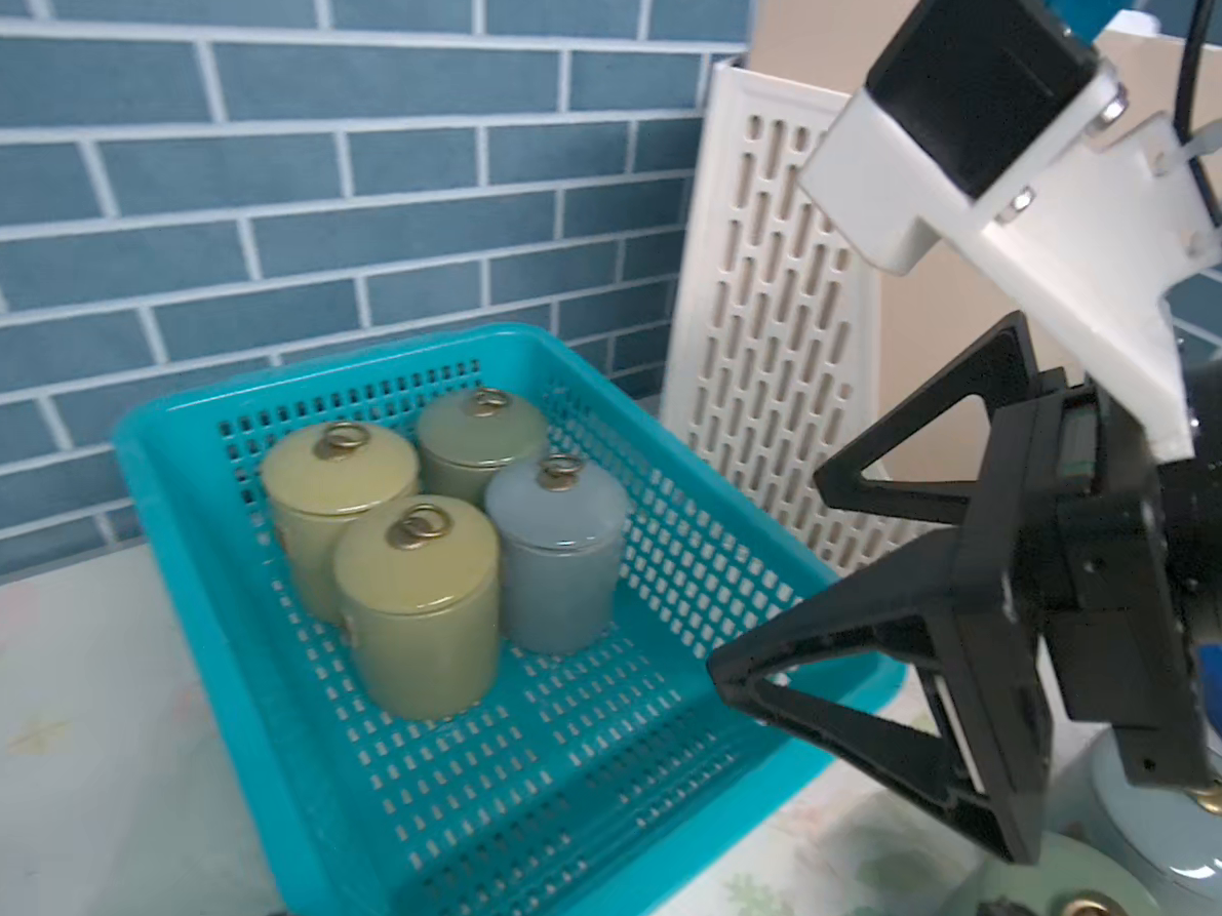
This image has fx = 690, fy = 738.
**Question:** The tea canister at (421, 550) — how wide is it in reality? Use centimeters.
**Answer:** 7.2 centimeters

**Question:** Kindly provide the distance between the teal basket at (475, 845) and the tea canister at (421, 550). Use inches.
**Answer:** 5.4 inches

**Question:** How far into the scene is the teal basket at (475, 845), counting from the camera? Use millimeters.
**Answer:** 334 millimeters

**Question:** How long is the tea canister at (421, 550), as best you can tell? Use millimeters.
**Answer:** 111 millimeters

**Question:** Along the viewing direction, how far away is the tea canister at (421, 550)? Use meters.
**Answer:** 0.332 meters

